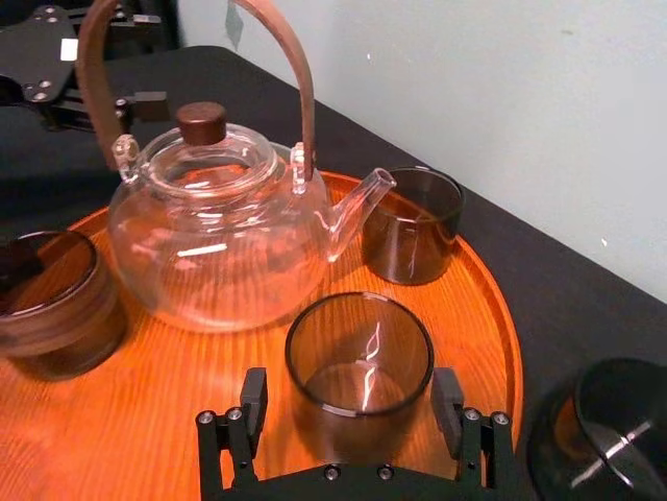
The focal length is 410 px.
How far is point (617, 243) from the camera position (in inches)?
12.43

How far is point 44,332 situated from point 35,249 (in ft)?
0.22

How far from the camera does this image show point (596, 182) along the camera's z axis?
0.31 metres

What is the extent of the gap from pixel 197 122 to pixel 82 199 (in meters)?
0.23

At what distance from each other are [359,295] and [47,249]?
191 millimetres

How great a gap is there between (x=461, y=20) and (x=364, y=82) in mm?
153

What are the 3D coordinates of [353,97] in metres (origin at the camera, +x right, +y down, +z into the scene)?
(0.022, -0.198, 0.510)

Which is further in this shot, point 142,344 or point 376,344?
point 142,344

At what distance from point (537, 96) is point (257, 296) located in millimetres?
267

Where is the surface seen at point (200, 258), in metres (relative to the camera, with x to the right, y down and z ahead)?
(-0.074, 0.001, 0.223)

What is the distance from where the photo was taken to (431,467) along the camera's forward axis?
201 mm

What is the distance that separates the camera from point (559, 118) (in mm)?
315

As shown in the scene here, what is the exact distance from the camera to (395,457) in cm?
20.1

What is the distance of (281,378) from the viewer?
0.24 m

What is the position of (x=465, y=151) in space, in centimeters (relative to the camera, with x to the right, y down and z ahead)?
(12.6, -10.2, 40.0)

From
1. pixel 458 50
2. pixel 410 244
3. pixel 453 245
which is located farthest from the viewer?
pixel 458 50

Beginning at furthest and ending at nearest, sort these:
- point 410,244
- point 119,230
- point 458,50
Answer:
1. point 458,50
2. point 410,244
3. point 119,230

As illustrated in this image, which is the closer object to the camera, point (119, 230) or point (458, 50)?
point (119, 230)

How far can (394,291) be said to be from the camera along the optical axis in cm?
29.0

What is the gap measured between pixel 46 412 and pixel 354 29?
455mm

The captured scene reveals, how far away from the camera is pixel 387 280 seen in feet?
0.97

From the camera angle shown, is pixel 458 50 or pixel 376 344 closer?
pixel 376 344

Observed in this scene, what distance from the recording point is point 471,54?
0.35 meters
